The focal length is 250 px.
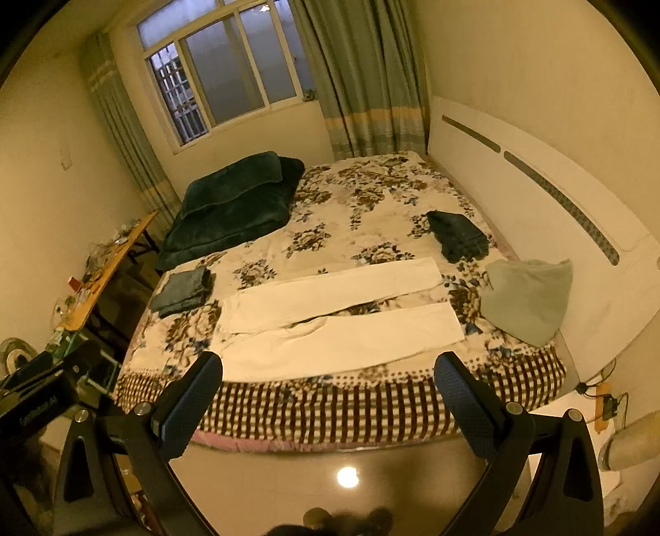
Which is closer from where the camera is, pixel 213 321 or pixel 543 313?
pixel 543 313

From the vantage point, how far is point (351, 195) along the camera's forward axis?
52.89 inches

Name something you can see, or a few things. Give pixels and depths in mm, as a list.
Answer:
- cuffs [447, 305]: 748 mm

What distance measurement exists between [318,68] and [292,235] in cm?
125.7

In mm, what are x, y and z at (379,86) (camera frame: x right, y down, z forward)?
(378, -1381, 1423)

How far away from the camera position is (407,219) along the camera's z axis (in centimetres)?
110.9

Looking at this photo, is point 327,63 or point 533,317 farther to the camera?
point 327,63

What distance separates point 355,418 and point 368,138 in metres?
1.847

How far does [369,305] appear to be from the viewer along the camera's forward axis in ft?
2.704

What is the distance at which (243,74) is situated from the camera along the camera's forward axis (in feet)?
4.821

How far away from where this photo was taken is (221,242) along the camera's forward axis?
1.262 metres

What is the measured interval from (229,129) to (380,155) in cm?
125.0

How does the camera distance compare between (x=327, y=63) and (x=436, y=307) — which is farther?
(x=327, y=63)

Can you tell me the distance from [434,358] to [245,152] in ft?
6.769

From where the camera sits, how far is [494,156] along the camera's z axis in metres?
0.899

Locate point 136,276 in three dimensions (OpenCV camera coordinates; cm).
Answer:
(-154.9, -1.7, 165.8)

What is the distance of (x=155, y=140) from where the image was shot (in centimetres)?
168.9

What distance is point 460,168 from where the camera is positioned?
1255 mm
